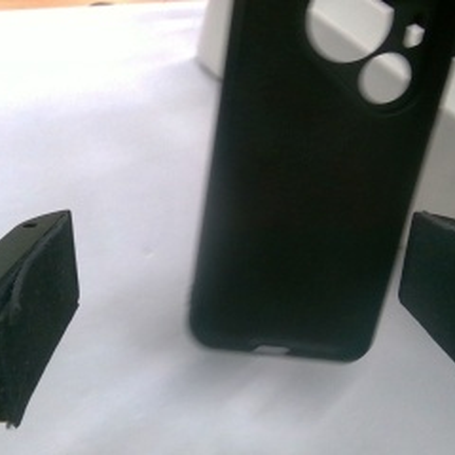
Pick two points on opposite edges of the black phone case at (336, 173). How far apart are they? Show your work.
Real size ≈ 7.3 cm
Edge pixels: (214, 155), (414, 185)
Apparent size = √((414 − 214)² + (185 − 155)²) = 202 px
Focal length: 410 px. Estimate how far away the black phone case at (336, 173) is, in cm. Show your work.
Distance from the camera = focal length × real size / apparent size = 410 × 7.3 / 202 = 14.8 cm
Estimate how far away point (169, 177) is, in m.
0.272
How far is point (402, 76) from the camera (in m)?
0.245
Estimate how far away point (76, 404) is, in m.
0.173
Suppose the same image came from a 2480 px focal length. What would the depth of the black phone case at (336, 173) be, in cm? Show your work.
Distance from the camera = focal length × real size / apparent size = 2480 × 7.3 / 202 = 89.6 cm
